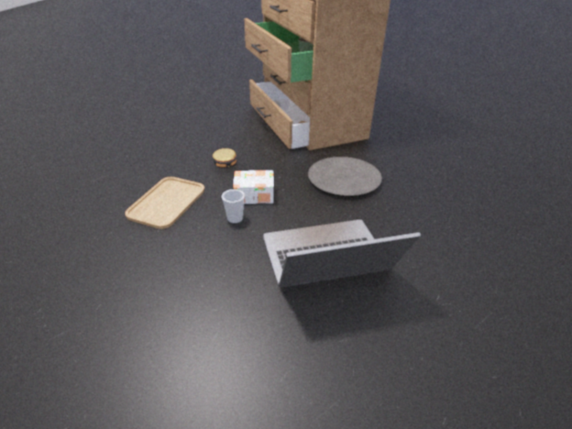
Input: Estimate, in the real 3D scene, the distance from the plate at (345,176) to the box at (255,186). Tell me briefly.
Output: About 0.35 m apart.
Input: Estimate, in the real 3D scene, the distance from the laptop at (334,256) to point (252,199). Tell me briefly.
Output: About 0.46 m apart.
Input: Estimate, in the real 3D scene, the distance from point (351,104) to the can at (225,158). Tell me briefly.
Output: About 0.52 m apart.
